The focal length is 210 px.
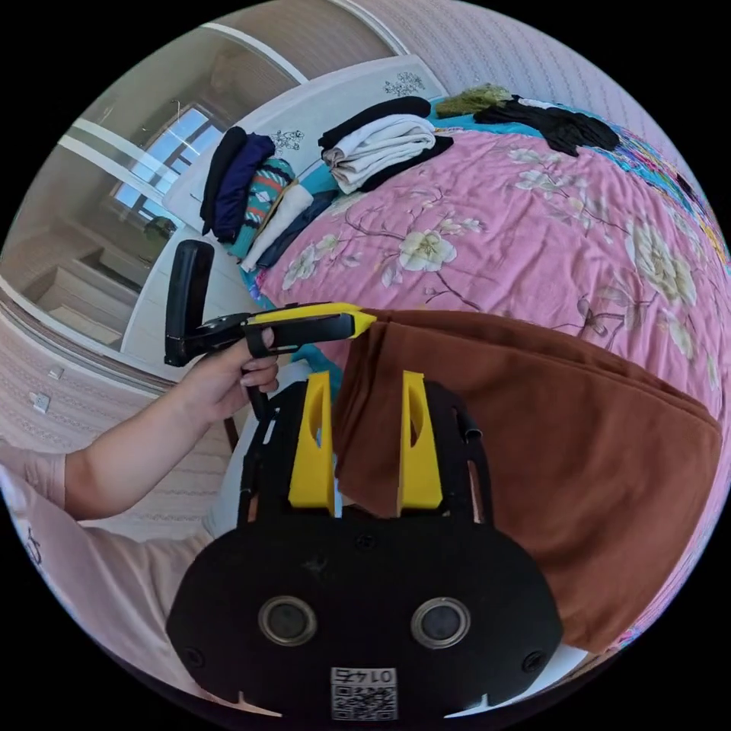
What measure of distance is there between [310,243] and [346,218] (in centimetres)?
12.3

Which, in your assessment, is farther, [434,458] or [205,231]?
[205,231]

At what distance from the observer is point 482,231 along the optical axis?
28.2 cm

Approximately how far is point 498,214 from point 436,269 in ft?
0.58

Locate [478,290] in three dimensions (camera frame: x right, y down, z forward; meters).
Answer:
(0.158, -0.117, 0.264)

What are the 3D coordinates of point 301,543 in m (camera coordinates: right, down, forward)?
(-0.017, 0.043, 0.043)

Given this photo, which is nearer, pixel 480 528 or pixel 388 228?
pixel 480 528

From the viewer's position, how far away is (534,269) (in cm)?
22.8

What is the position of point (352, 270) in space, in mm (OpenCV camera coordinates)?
(-29, -207, 402)

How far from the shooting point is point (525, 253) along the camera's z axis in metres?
0.24

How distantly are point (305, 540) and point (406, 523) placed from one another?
0.03 m

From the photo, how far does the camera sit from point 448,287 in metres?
0.29

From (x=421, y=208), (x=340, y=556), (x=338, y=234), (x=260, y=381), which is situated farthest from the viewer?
(x=338, y=234)

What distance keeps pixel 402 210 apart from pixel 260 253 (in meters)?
0.51

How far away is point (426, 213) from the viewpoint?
13.66 inches

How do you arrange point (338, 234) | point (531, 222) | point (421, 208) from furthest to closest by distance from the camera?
point (338, 234) → point (421, 208) → point (531, 222)

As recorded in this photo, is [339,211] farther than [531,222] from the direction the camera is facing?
Yes

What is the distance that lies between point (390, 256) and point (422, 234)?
0.07 metres

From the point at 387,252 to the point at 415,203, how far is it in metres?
0.16

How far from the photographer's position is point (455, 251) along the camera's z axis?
0.972 feet

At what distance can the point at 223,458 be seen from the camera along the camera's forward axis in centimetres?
127.9

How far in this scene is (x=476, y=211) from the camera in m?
0.30

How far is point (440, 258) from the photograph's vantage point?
0.31m
